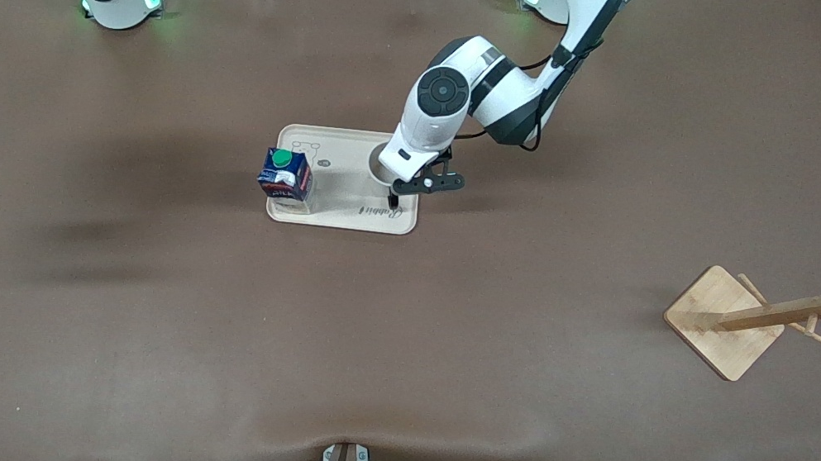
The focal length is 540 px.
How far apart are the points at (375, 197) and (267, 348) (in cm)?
36.4
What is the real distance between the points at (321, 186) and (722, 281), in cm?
79.4
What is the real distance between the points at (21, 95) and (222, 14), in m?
0.488
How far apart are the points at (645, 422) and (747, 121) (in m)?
0.688
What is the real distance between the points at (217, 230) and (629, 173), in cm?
86.4
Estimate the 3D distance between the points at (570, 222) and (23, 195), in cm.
113.1
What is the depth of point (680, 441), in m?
0.953
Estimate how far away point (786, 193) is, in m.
1.117
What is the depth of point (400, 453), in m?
0.941
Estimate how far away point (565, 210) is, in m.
1.108
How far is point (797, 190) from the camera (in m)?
1.115
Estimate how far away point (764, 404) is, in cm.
97.1
